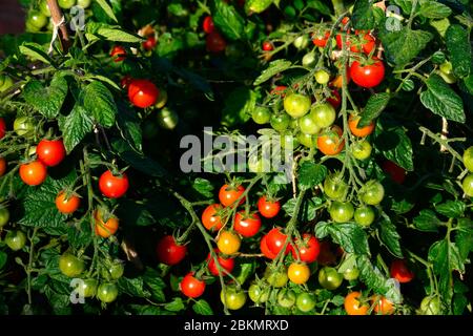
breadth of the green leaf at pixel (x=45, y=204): 4.2 centimeters.
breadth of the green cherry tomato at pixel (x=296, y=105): 2.3 centimeters.
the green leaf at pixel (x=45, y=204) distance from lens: 93.4 centimeters.
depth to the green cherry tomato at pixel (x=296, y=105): 87.6 centimeters.
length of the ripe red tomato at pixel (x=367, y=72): 3.0 centimeters.
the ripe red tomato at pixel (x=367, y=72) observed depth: 89.4 centimeters.
